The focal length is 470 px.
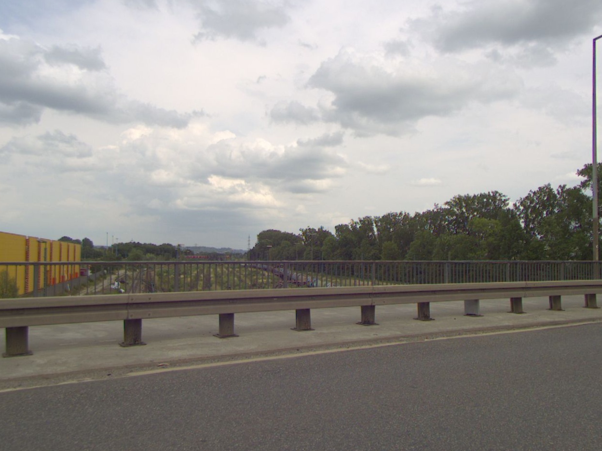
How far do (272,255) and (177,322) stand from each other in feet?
11.0

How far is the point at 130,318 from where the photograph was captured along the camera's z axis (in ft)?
19.3

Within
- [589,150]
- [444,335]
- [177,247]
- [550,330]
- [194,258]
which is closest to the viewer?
[444,335]

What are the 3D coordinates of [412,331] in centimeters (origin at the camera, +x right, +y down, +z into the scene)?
(171, 159, 742)

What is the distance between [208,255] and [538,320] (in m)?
6.37

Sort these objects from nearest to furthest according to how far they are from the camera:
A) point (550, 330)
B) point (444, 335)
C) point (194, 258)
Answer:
point (444, 335) → point (550, 330) → point (194, 258)

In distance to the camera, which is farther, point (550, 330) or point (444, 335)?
point (550, 330)

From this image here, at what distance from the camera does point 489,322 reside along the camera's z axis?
8474 mm

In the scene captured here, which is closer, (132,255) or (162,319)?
(162,319)

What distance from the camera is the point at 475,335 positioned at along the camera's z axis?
7.45 m

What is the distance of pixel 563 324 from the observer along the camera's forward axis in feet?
28.5

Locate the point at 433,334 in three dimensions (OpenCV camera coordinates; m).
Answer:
(2.02, 1.61, 7.38)

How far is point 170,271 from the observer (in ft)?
29.4

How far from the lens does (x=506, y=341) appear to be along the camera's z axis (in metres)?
7.15

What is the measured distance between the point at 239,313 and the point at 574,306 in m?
7.51

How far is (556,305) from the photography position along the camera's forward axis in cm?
1064

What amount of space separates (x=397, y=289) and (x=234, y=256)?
3.41m

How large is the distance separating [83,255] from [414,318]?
5903mm

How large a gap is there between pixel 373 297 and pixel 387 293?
1.02 ft

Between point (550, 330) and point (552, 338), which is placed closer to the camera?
point (552, 338)

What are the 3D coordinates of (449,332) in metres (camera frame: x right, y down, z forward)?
(2.32, 1.63, 7.59)

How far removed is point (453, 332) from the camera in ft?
24.7

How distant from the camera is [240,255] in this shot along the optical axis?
986cm
